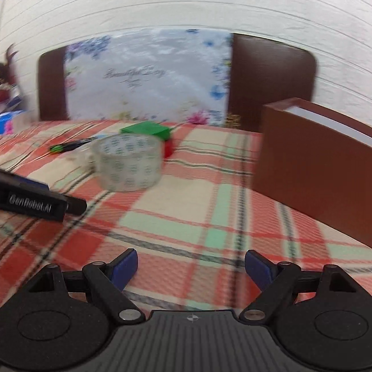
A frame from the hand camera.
Query: So is the brown box at x=334, y=169 further from the camera than 10 in, would you say?
a) No
b) Yes
Result: a)
Query: the depth at the flowered cover at x=145, y=77?
a) 37.2 in
b) 18.8 in
c) 73.4 in
d) 9.5 in
Result: b)
Query: What's the length of the vector from the flowered cover at x=145, y=77 to the brown box at x=334, y=169?
a) 11.4 in
b) 18.5 in
c) 7.0 in
d) 30.0 in
Result: b)
Query: Work out how far the point at x=177, y=160 is from the camera's viewpoint.
a) 12.3 in
b) 21.3 in
c) 7.1 in
d) 37.1 in
Result: a)
